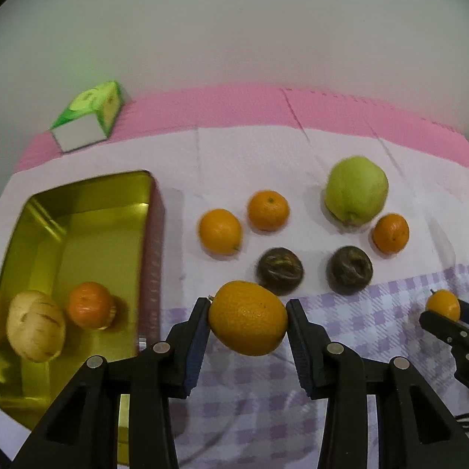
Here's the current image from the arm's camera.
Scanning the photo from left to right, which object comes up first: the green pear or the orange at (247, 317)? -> The orange.
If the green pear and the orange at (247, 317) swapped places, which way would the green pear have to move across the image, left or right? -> Left.
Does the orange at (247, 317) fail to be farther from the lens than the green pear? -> Yes.
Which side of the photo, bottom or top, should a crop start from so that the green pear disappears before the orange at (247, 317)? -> Top.
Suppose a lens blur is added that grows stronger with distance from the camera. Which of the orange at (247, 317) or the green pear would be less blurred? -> The orange.
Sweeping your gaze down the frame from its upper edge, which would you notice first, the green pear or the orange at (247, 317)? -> The green pear.
